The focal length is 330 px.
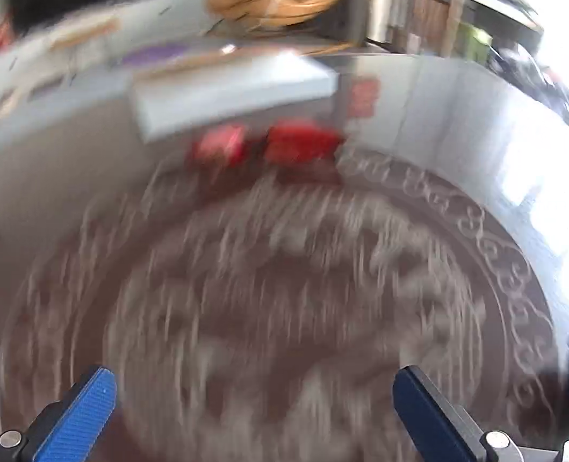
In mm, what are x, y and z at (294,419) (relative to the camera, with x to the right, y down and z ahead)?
(6, 88, 139)

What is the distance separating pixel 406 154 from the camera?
290 mm

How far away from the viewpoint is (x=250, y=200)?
235 mm

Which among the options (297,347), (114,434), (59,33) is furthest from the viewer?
(59,33)

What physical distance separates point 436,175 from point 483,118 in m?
0.21

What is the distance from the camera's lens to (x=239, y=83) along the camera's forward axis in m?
0.32

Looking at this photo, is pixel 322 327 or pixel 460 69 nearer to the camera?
pixel 322 327

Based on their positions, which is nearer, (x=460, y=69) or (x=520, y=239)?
(x=520, y=239)

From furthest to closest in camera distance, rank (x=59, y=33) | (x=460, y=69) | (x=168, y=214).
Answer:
(x=59, y=33)
(x=460, y=69)
(x=168, y=214)

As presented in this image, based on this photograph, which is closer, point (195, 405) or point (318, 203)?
point (195, 405)

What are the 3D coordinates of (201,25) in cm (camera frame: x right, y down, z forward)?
(-58.3, -160.1, 214.3)

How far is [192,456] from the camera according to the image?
0.12 meters

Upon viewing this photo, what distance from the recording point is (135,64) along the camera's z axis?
70.03 inches

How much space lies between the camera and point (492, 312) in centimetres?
18.3

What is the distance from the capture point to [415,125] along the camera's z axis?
333mm

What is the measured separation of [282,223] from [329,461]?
14.8 centimetres

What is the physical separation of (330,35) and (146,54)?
1.29 meters

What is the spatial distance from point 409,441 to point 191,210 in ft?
0.65

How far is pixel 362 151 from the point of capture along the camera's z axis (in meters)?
0.29

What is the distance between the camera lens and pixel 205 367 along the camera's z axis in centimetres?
15.4

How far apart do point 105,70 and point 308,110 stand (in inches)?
81.50

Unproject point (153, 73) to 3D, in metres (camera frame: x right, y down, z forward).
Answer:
(-0.146, -0.188, 0.336)

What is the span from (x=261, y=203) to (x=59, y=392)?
0.17 metres
